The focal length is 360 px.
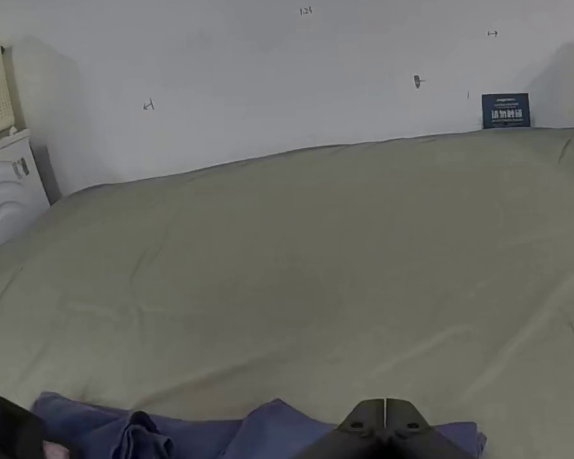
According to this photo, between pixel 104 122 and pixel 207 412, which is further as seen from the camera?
pixel 104 122

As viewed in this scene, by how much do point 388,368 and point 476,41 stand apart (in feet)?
3.681

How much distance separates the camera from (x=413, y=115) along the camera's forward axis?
1129 millimetres

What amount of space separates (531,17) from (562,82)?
0.256 meters

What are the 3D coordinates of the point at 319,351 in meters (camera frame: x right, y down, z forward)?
(0.030, 0.124, 0.359)

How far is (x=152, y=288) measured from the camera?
1.819ft

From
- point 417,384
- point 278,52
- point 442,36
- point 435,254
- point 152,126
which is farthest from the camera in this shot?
point 152,126

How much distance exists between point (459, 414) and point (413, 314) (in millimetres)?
135

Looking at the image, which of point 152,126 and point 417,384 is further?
point 152,126

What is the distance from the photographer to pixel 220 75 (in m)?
1.204

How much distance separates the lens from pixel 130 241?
0.758m

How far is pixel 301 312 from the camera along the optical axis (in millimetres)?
424

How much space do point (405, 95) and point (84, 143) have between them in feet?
4.261

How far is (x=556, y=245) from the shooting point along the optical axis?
0.395m

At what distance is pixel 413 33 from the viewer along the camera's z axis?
3.337 ft

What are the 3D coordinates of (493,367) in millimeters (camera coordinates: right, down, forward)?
(181, 127, 275)

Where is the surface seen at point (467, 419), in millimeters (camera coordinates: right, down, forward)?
(138, 156, 241)

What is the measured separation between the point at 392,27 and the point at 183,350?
1089 mm

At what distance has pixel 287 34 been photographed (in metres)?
1.104

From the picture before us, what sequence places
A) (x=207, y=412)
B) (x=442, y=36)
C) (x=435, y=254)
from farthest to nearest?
(x=442, y=36)
(x=435, y=254)
(x=207, y=412)

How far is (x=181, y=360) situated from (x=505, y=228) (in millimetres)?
476

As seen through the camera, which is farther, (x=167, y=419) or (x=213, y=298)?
(x=213, y=298)

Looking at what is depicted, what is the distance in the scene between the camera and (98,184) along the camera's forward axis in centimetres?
149.7
